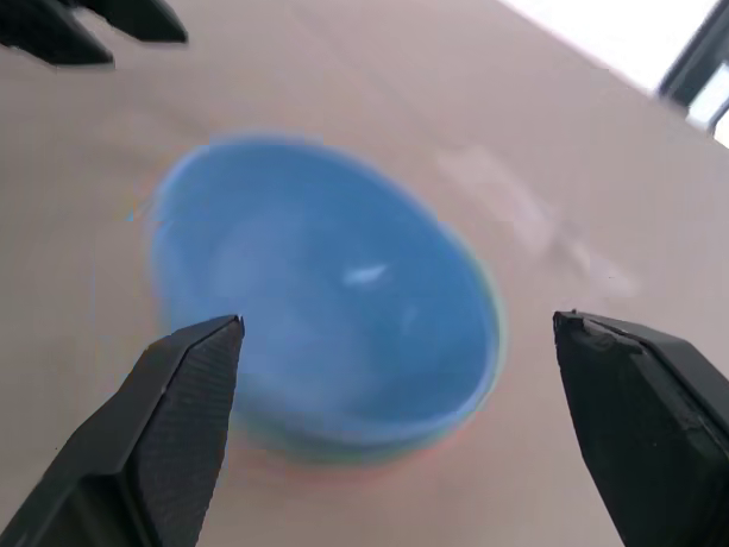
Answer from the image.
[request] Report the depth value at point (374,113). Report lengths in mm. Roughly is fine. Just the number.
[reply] 425
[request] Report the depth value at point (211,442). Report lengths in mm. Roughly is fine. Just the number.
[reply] 81
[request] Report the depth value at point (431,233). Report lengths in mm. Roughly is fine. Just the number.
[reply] 255
